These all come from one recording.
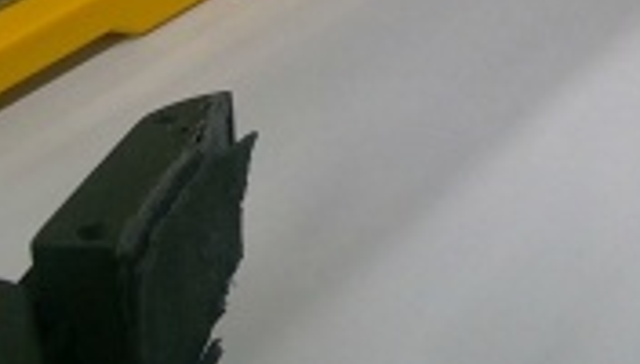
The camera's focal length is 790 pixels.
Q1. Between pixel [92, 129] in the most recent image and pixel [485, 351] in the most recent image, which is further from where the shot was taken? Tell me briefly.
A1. pixel [92, 129] in the most recent image

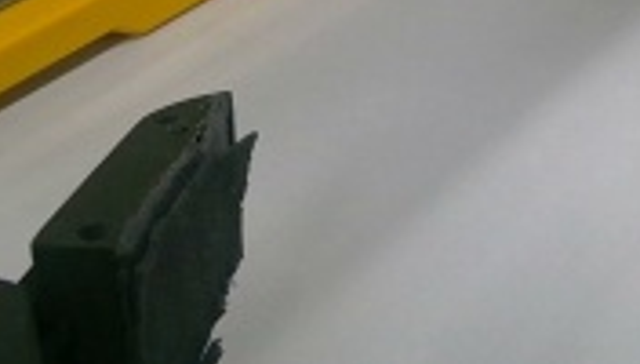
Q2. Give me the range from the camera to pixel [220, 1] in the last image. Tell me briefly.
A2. Estimated at 28.0 centimetres.

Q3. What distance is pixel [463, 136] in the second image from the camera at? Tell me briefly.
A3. Somewhere near 23.2 centimetres.

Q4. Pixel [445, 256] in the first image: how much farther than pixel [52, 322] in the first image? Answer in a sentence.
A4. Pixel [445, 256] in the first image is 13.4 centimetres farther back.

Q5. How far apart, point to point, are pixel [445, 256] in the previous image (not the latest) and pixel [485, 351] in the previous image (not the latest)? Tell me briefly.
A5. roughly 2.8 centimetres

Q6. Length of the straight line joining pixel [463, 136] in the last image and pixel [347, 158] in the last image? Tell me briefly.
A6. approx 3.5 centimetres

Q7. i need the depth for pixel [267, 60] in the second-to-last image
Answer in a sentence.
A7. Pixel [267, 60] in the second-to-last image sits about 25.8 centimetres away.

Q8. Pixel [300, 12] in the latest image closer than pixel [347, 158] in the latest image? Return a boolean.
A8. false

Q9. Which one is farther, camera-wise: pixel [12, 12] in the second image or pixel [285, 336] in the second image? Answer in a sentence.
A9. The farther one is pixel [12, 12] in the second image.

